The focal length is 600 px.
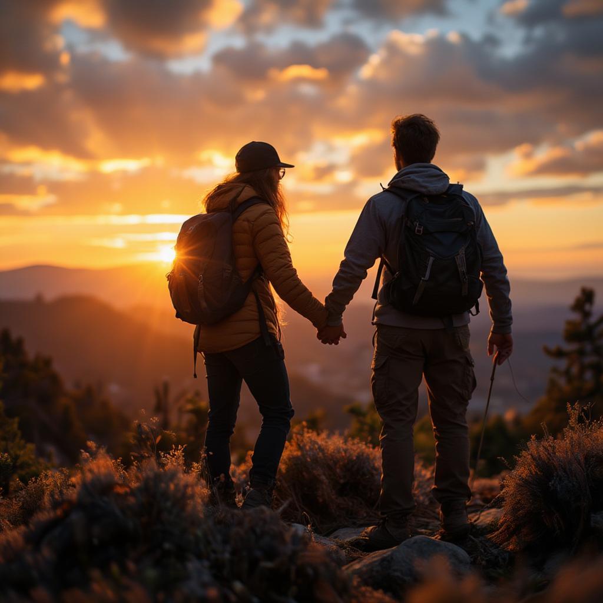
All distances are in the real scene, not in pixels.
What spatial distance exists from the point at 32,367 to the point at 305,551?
1971cm

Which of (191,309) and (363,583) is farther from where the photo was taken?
(191,309)

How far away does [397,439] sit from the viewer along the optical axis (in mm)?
4070

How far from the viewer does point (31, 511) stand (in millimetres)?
3996

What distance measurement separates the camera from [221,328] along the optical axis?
4.03m

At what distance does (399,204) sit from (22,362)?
19.2 meters

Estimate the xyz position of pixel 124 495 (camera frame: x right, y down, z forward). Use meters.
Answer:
(-0.80, 0.87, 2.72)

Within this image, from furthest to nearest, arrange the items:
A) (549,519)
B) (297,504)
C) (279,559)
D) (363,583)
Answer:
(297,504)
(549,519)
(363,583)
(279,559)

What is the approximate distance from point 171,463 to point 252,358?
38.9 inches

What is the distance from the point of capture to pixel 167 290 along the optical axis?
14.4 ft

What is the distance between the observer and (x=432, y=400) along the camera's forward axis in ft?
13.8

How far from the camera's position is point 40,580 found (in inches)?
86.8

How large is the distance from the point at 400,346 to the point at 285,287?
868 mm

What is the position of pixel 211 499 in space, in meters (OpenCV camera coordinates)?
(-0.58, 1.28, 3.90)

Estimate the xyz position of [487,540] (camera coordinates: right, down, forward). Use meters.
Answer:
(1.26, 1.61, 4.07)

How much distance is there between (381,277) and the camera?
4254mm

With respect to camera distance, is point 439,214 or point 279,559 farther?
point 439,214

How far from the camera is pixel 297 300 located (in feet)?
13.7

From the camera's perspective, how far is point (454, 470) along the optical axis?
4125mm

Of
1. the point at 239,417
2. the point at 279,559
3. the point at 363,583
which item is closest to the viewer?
the point at 279,559

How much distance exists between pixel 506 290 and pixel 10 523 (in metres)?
3.71

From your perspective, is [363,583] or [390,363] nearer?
[363,583]

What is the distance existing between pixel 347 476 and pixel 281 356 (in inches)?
77.1
